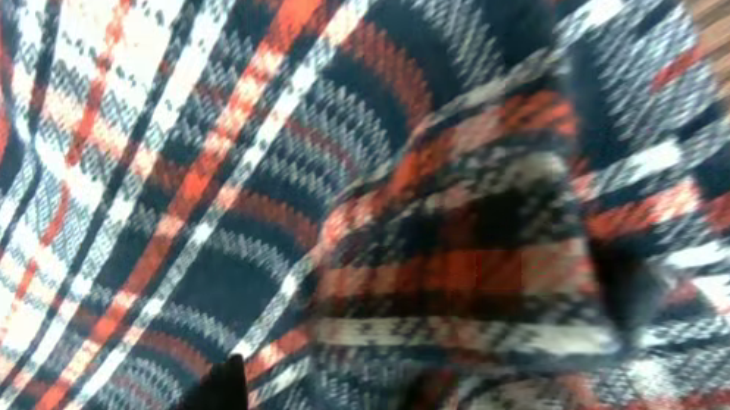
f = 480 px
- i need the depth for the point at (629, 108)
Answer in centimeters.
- 6.4 cm
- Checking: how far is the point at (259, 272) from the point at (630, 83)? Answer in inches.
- 2.8 in
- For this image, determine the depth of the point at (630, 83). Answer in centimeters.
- 6.3 cm
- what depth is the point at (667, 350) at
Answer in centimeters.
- 7.5 cm
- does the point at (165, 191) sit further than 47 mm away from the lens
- yes
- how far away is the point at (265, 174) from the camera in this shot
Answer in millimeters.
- 80 mm
